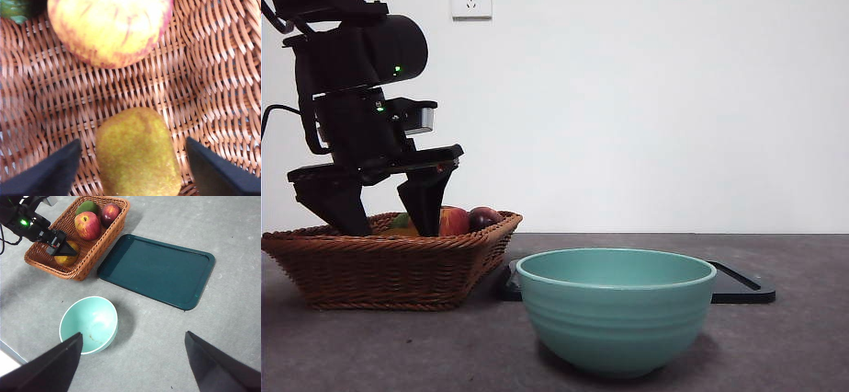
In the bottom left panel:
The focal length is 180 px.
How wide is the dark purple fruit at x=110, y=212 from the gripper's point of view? About 0.060 meters.
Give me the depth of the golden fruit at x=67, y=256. That's 0.485 meters.
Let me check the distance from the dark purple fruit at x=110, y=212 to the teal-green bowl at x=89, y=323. About 0.304 meters apart.
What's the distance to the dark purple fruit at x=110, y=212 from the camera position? It's 0.502 meters away.
